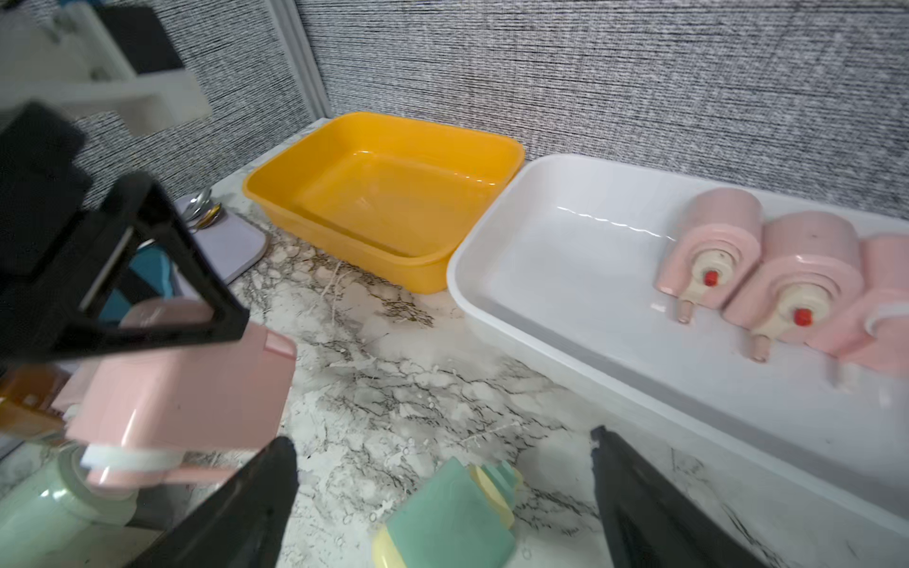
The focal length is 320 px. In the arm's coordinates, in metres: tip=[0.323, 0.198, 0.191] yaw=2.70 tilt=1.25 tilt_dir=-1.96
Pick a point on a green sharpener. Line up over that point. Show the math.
Green sharpener: at (448, 526)
Spot straight below the gripper: (469, 524)
Offset right in the image ~ -0.011 m
Offset up in the image ~ 0.000 m
Image right, in the arm's axes = (cos(yaw), sin(yaw)) = (cos(2.70), sin(2.70)) = (-0.904, 0.427)
Image up, in the arm's axes = (-sin(yaw), cos(yaw)) = (-0.427, -0.904)
Move = offset right * image right + offset up * image up = -0.011 * (-0.904, 0.427) + 0.000 * (-0.427, -0.904) = (0.010, -0.005) m
Goal = tip + move = (0.323, 0.198) + (0.010, -0.005) = (0.333, 0.193) m
Distance to move = sqrt(0.010**2 + (-0.005)**2) = 0.011 m
Lined up to begin with (within 0.02 m)? 0.011 < 0.02, so yes
